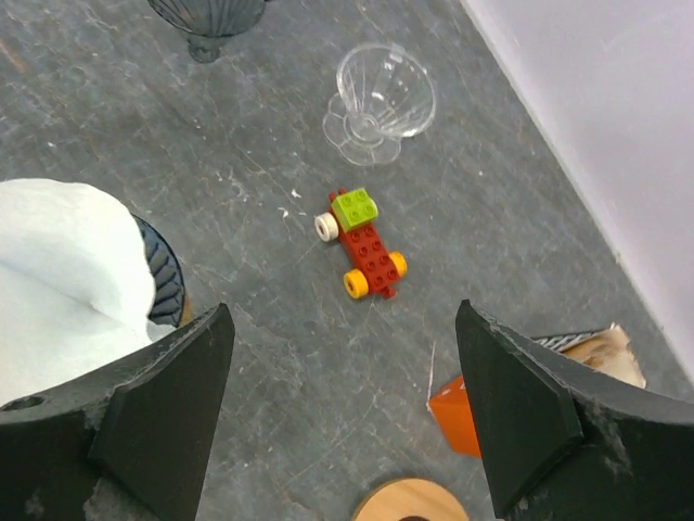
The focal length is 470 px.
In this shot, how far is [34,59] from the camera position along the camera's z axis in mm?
444

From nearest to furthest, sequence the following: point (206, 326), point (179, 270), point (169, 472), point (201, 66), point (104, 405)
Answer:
point (104, 405), point (169, 472), point (206, 326), point (179, 270), point (201, 66)

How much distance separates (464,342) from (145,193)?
15.07 inches

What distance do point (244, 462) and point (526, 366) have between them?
0.363 meters

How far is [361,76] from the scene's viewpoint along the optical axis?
0.487 metres

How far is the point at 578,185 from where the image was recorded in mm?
612

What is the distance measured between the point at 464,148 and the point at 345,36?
19.7cm

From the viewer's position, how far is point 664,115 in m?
0.514

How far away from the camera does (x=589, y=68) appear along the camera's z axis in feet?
1.848

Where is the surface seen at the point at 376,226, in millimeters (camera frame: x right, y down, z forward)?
(32, -36, 503)

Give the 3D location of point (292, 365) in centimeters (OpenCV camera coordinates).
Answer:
(-5.1, 9.7, 43.4)

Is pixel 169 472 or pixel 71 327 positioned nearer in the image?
pixel 169 472

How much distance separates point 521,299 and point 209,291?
34.0cm

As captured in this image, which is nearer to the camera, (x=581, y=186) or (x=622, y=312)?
(x=622, y=312)

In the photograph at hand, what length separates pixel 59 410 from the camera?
0.222 ft

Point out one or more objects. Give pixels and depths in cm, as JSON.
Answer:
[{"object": "dark ribbed dripper", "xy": [165, 280], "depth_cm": 23.6}]

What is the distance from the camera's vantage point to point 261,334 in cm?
43.4

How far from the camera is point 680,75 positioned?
0.487 meters
